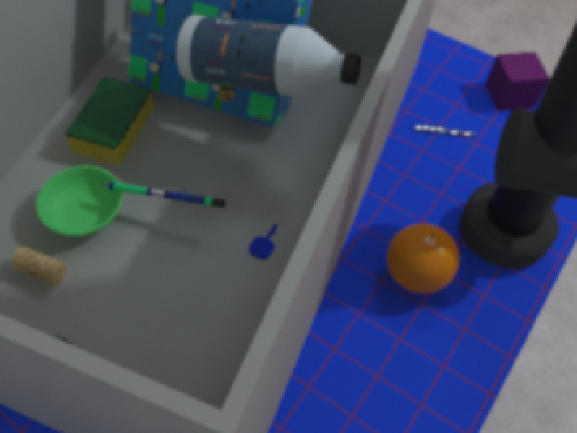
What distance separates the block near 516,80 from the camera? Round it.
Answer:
0.79 m
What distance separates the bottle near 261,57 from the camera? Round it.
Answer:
0.63 m
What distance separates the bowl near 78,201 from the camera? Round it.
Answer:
0.70 m
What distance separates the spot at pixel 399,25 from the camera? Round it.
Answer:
0.57 m
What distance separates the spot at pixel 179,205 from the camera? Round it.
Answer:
0.71 m
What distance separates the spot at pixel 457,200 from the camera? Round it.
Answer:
0.74 m
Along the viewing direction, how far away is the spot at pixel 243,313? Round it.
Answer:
0.64 m
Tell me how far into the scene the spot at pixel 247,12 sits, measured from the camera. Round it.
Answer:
0.69 m
